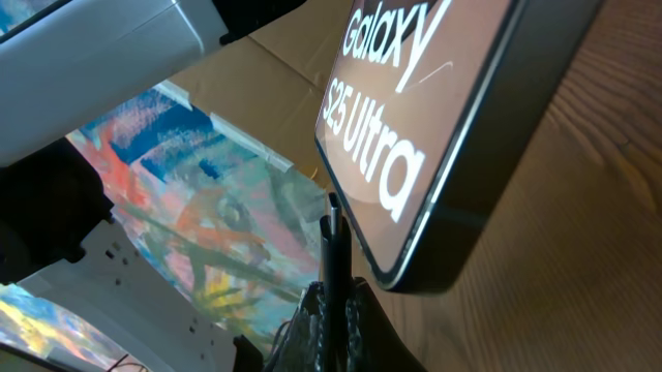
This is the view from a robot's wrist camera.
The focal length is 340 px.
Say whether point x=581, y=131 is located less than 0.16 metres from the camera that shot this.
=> nope
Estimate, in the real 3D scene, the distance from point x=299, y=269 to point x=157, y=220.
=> 0.470 metres
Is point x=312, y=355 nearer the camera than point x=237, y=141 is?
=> yep
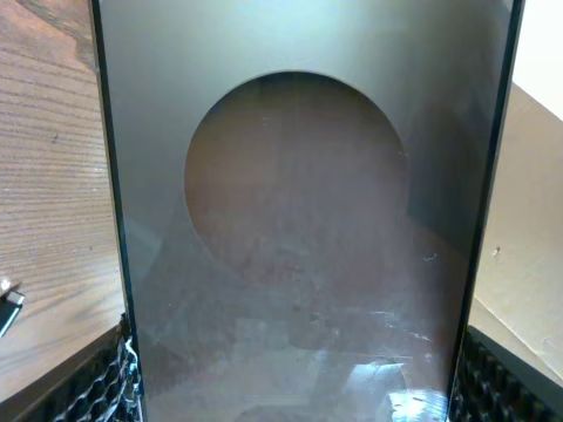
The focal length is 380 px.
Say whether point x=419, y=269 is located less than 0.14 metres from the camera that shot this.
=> yep
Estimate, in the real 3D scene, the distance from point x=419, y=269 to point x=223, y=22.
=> 0.060 metres
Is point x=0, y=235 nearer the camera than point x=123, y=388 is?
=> nope
